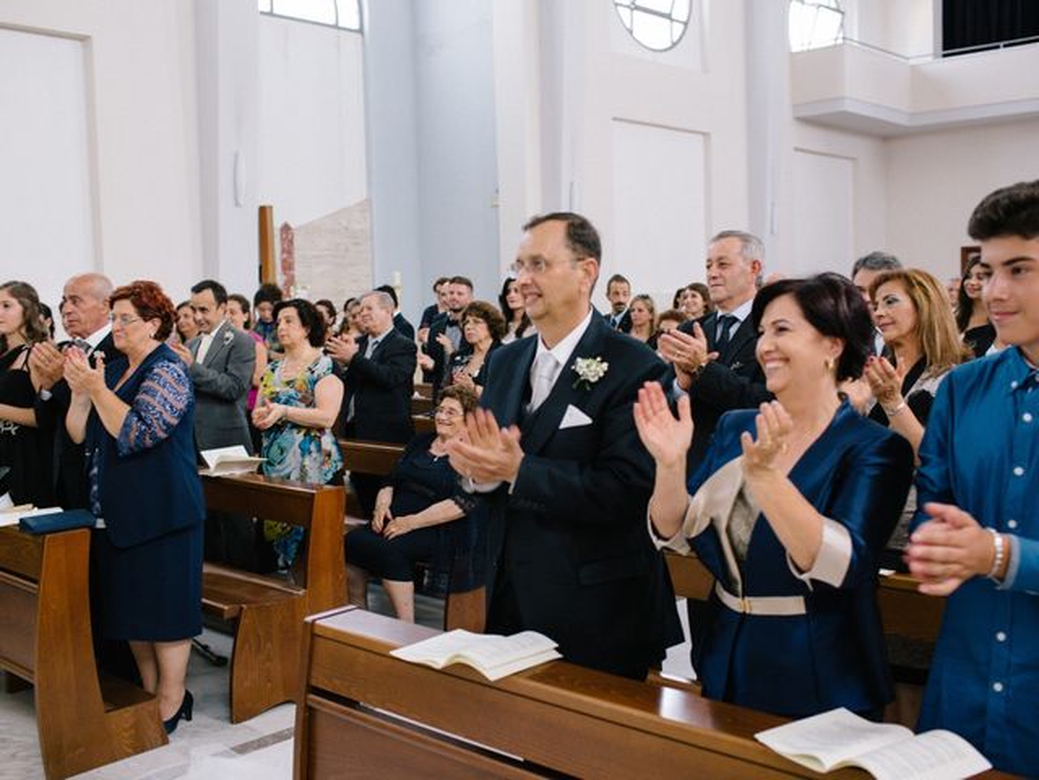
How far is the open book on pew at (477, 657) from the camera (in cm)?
219.5
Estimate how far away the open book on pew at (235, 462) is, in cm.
487.1
